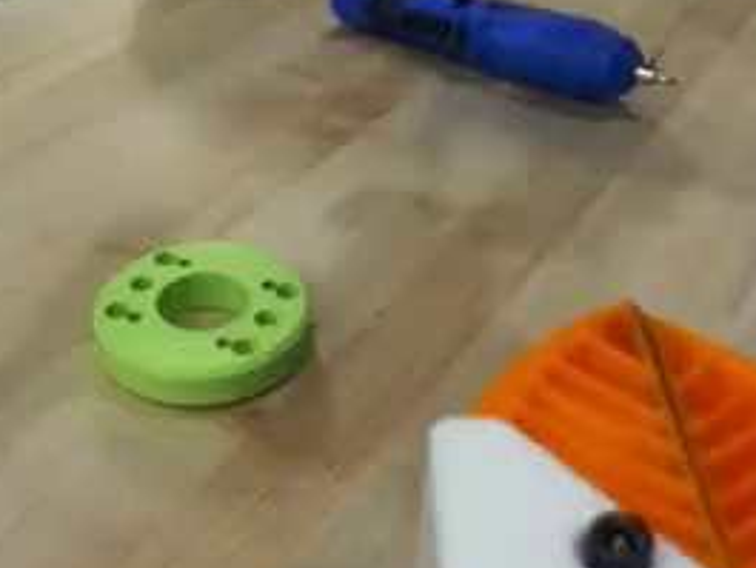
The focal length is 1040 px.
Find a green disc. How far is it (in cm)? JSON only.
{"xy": [203, 318], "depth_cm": 44.9}
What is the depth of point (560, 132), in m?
0.603
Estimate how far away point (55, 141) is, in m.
0.568
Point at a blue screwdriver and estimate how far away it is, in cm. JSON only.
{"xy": [494, 35], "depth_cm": 62.6}
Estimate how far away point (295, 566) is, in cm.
35.2
